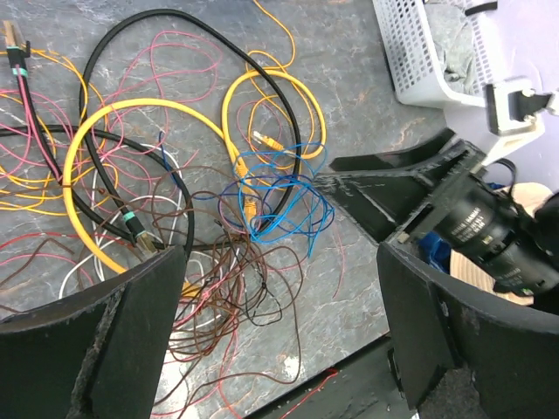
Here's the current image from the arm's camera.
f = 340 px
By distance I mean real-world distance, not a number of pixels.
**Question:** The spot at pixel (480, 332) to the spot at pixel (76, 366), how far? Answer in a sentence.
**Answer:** The spot at pixel (480, 332) and the spot at pixel (76, 366) are 85 mm apart.

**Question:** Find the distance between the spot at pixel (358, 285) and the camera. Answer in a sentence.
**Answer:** The camera sees the spot at pixel (358, 285) at a depth of 480 mm.

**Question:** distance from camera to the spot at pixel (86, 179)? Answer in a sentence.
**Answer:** The spot at pixel (86, 179) appears at a camera distance of 300 mm.

